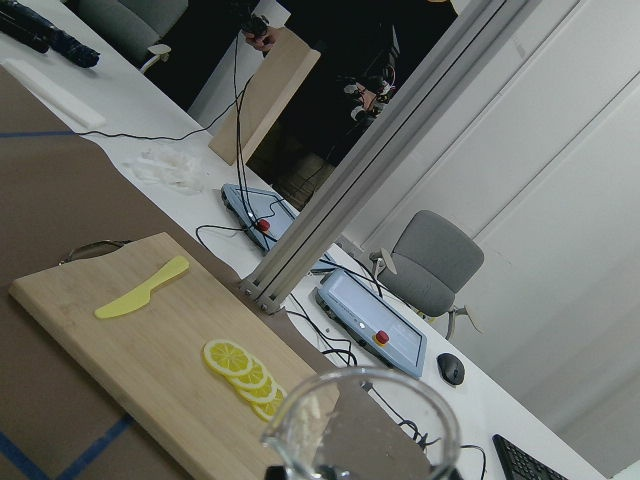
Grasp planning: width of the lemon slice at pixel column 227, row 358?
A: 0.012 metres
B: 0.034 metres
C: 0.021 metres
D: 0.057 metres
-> D
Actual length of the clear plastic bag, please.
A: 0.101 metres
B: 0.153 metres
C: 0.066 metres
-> B
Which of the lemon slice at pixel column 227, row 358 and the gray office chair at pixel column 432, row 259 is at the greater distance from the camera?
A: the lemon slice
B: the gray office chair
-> B
